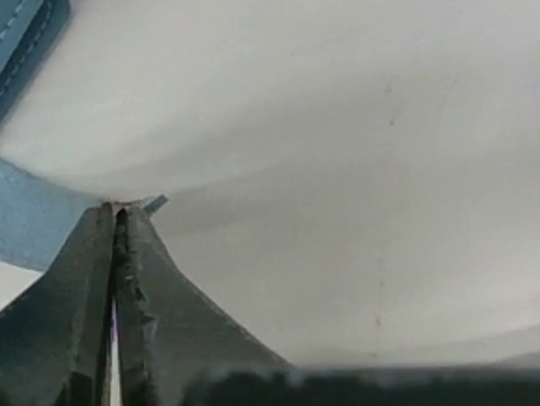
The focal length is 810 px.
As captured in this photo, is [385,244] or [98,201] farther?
[385,244]

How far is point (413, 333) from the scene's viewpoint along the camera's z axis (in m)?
0.22

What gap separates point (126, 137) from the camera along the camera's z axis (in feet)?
0.60

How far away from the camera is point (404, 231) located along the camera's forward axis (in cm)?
21.2

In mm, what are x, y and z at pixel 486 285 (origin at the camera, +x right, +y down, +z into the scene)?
(54, 20, 223)

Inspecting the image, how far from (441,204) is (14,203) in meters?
0.10

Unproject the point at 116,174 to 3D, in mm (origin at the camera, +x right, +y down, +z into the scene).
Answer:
(-36, -7, 186)

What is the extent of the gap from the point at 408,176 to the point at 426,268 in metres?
0.03

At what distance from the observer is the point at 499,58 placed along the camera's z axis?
206 mm

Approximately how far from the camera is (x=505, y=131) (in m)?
0.21

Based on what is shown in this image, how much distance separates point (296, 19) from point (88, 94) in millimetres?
51

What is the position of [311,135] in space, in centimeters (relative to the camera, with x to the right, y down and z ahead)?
(0.9, -1.6, 19.7)

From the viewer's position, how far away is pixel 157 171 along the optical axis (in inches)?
7.41

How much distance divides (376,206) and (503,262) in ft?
0.13

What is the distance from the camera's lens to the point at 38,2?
0.15 metres

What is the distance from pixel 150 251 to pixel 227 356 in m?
0.04

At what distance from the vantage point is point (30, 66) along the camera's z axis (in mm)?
169

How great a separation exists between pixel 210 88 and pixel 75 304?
0.10 m

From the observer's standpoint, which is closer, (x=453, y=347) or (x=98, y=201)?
(x=98, y=201)

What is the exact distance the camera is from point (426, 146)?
0.21 metres
